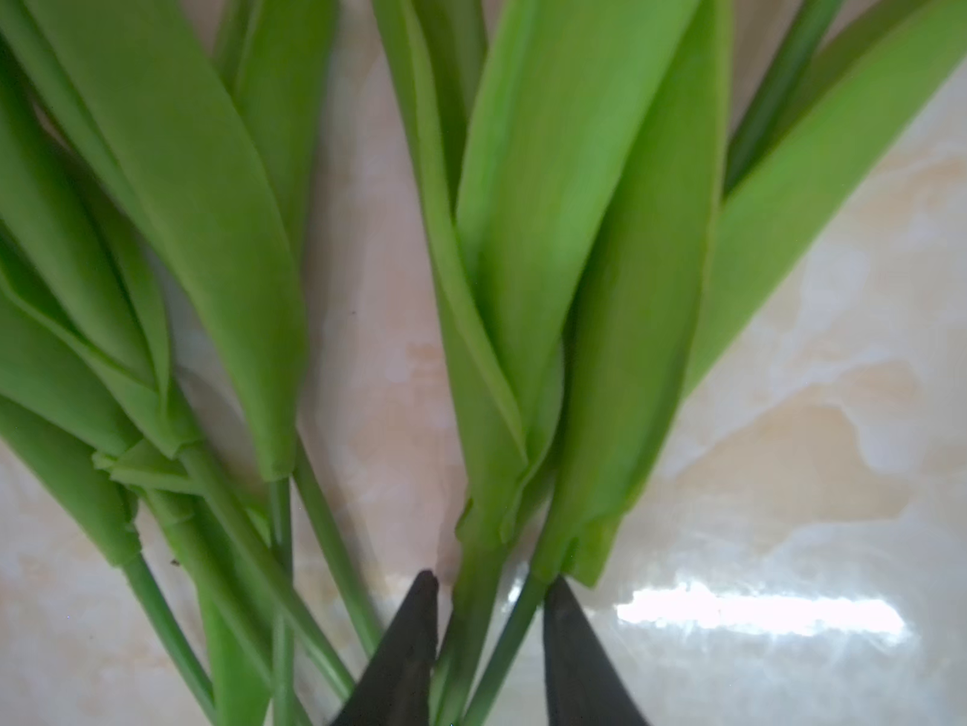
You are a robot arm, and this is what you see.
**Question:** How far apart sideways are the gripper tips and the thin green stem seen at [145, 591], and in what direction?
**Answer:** 8.9 centimetres to the left.

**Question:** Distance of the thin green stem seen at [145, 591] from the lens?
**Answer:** Roughly 10.7 centimetres.

